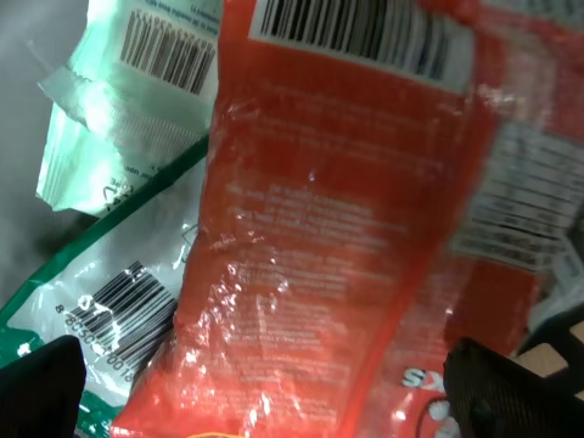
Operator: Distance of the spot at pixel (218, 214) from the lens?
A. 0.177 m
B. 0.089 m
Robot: B
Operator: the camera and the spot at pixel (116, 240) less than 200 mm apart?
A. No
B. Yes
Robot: B
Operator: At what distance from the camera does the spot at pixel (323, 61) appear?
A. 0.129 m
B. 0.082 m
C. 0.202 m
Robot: B
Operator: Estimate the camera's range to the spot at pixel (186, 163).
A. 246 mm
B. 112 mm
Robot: B
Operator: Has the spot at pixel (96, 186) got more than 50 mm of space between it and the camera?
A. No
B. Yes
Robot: B
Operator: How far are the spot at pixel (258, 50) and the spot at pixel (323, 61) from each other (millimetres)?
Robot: 13 mm.
